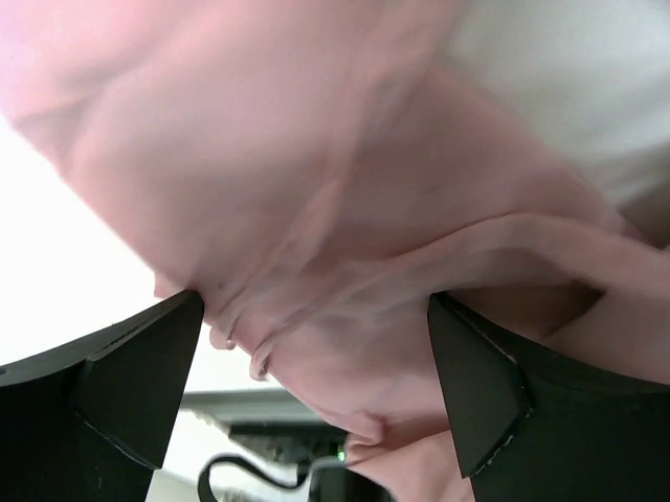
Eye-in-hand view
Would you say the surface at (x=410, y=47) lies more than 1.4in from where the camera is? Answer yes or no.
yes
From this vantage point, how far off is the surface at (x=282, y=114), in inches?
4.1
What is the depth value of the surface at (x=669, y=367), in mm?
106
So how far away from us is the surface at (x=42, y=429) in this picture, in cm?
7.0
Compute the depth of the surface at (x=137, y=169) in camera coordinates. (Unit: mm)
125
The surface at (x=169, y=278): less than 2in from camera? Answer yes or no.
no
